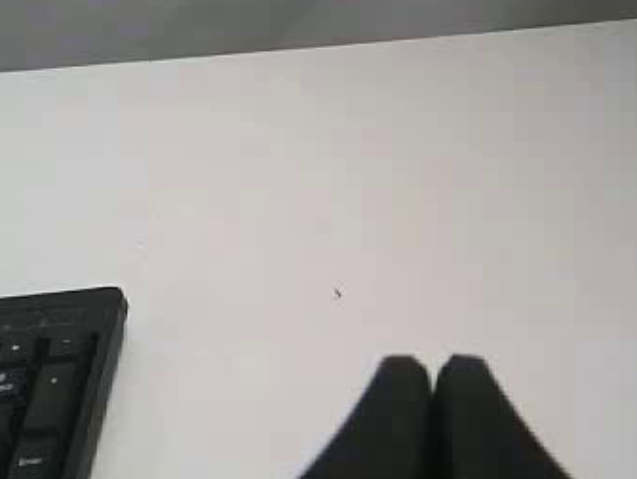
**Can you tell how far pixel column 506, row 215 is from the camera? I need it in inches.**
18.5in

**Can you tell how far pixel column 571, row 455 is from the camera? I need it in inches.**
13.3in

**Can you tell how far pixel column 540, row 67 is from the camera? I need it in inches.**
24.0in

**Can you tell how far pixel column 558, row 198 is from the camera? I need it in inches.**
18.8in

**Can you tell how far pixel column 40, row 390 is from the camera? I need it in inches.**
14.5in

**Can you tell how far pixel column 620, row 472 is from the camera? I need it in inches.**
12.9in

